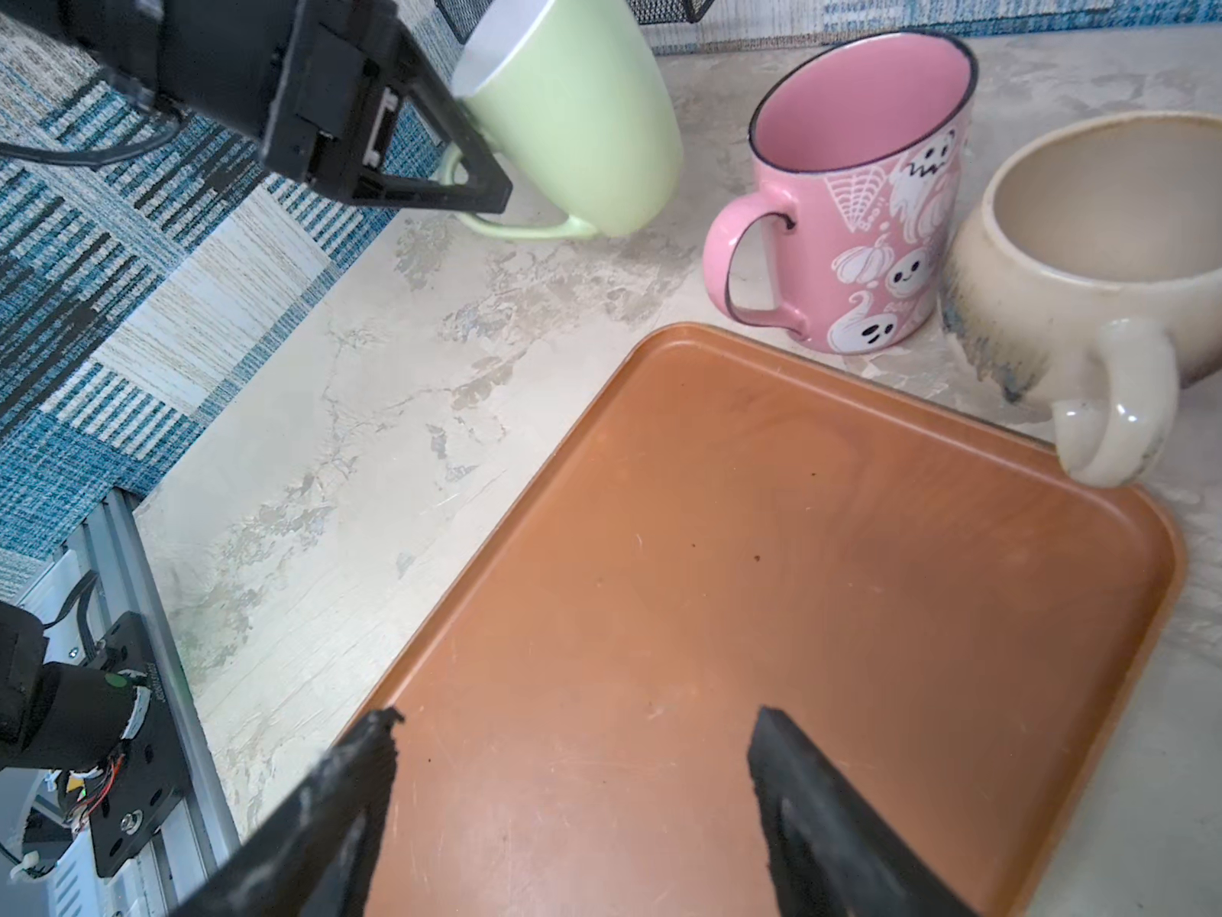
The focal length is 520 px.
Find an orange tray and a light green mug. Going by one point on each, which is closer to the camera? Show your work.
Orange tray: at (777, 536), depth ≈ 26.2 cm
Light green mug: at (559, 81), depth ≈ 21.8 cm
Comparison: 21.8 < 26.2
Answer: light green mug
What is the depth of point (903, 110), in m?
0.240
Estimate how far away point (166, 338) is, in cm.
59.0
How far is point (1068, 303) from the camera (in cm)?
18.0
